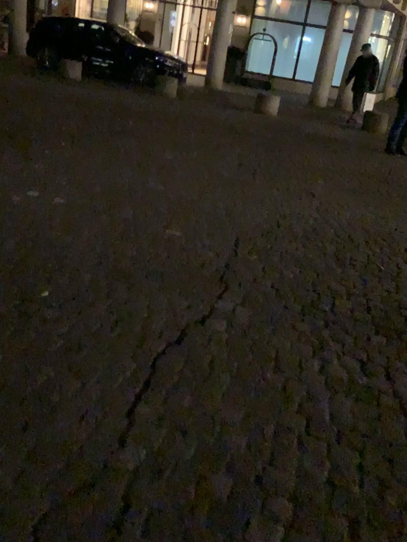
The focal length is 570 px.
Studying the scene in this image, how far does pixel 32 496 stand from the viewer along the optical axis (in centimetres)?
153

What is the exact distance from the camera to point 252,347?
2.45 m

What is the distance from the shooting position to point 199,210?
4.16 metres

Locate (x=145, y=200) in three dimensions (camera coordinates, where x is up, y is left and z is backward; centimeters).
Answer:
(52, 43, -418)

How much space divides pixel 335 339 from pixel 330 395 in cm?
49

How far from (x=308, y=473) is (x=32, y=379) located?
961mm

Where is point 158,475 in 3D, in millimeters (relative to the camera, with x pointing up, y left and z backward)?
(-586, 128, -1670)

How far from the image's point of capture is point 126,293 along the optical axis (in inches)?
107

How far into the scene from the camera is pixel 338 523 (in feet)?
5.31

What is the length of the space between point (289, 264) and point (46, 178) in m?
1.99

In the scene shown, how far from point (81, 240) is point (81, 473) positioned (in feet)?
5.86

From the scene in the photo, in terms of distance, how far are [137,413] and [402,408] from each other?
3.37 feet

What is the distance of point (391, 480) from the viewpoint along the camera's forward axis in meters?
1.82

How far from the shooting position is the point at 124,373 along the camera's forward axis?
210cm

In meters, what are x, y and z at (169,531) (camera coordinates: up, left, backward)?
(-0.67, 0.09, -1.50)

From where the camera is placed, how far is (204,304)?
9.03ft

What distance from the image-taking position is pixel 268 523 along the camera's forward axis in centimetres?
157

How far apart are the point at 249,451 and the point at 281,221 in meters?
2.62
